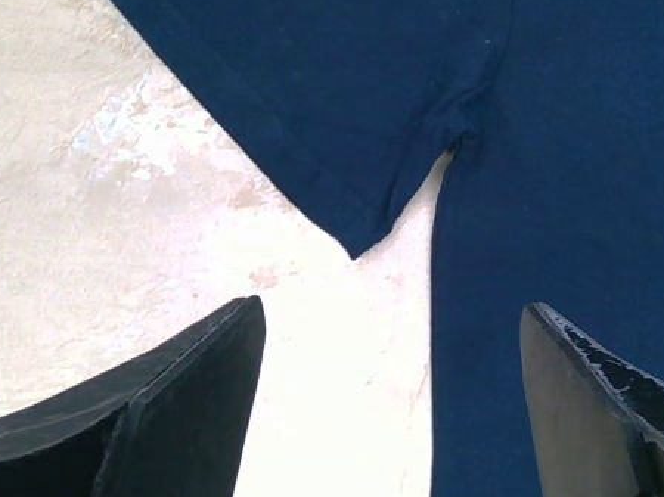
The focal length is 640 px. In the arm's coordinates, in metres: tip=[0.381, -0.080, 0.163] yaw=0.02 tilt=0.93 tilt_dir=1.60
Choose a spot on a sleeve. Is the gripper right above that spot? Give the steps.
Sleeve: pixel (316, 2)
Where the gripper would land: (408, 288)
Gap right in the picture ≈ -0.044 m
Gap up in the picture ≈ 0.133 m
Picture right, in the arm's axes = (cos(yaw), sin(yaw)) = (cos(0.02), sin(0.02)) = (1.000, 0.020)
Picture up, in the arm's axes = (-sin(yaw), cos(yaw)) = (-0.020, 1.000)
Move = gap right × picture right + gap up × picture up = -0.044 × (1.000, 0.020) + 0.133 × (-0.020, 1.000) = (-0.047, 0.132) m
New position = tip + move = (0.381, -0.080) + (-0.047, 0.132) = (0.334, 0.052) m
Distance to move = √((-0.047)² + 0.132²) = 0.140 m
Lined up (within 0.02 m)? 0.140 ≥ 0.02, so no
